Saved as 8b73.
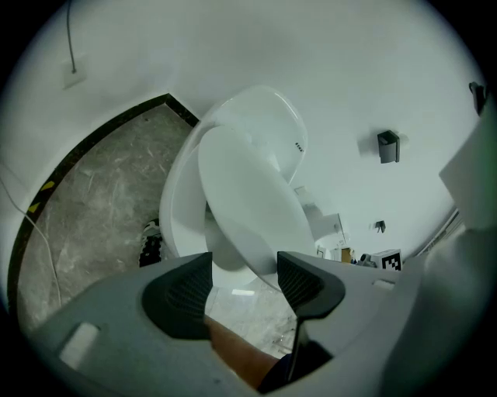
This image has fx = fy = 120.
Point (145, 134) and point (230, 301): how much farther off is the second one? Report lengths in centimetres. ~10.7 centimeters
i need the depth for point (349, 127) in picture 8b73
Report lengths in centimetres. ~48.2 centimeters
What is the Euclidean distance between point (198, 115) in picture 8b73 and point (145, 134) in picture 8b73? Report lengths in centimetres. ~36.8 centimeters
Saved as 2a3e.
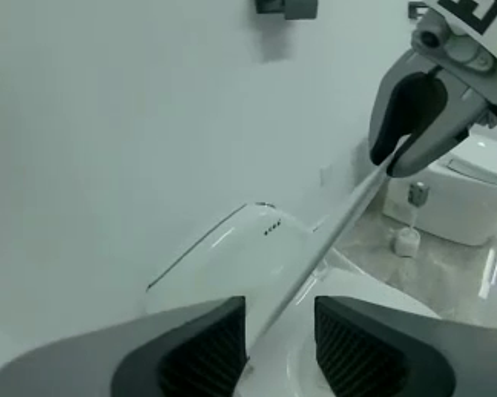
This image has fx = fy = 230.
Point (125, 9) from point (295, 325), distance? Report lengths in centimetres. ~75.4 centimeters
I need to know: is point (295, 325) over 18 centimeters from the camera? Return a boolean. true
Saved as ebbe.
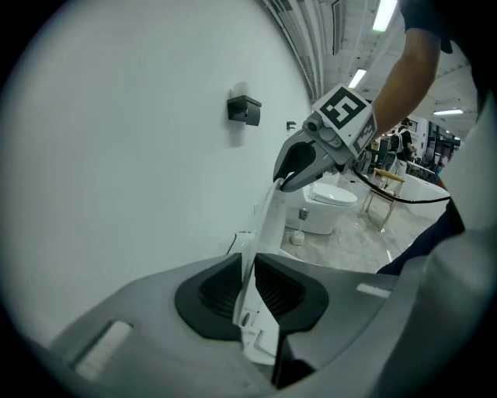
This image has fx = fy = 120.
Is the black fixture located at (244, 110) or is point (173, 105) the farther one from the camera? the black fixture located at (244, 110)
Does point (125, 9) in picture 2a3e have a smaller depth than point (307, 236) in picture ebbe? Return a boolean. true
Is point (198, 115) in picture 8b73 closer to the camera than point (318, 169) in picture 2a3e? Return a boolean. true
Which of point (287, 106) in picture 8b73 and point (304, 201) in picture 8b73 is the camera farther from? point (304, 201) in picture 8b73
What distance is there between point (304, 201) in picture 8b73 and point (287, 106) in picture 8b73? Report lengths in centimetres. ~90.8 centimeters
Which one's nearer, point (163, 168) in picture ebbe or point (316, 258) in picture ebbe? point (163, 168) in picture ebbe
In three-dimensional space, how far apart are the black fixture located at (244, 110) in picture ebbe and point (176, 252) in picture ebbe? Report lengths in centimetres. ~71.1 centimeters
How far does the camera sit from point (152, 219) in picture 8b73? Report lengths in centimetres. ~47.5 centimeters
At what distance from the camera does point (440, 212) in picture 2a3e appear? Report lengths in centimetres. ~85.7 centimeters
